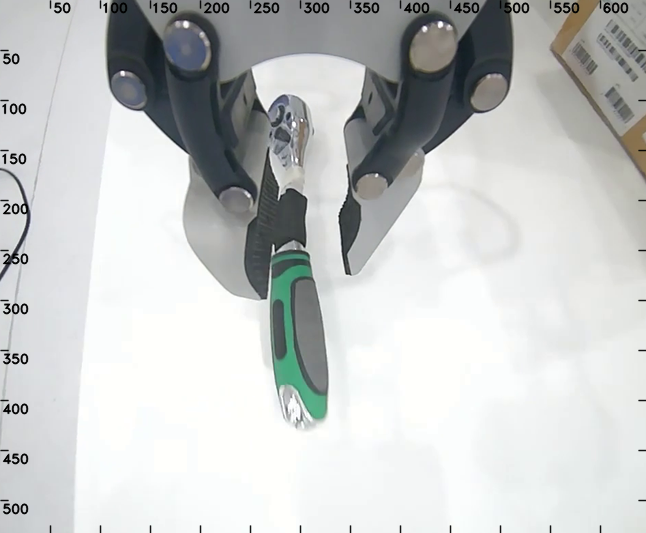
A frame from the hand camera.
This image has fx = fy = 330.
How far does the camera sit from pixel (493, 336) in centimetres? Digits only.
18.5

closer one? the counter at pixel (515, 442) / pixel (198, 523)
pixel (198, 523)

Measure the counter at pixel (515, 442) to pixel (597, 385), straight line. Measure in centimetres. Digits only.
6.0

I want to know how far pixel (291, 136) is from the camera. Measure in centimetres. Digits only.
20.6

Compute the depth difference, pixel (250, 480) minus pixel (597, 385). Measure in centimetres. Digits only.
-3.7

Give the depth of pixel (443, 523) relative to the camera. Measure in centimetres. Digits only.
14.1

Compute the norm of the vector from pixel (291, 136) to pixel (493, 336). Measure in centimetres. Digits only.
16.5

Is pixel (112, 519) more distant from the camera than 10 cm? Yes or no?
Yes.

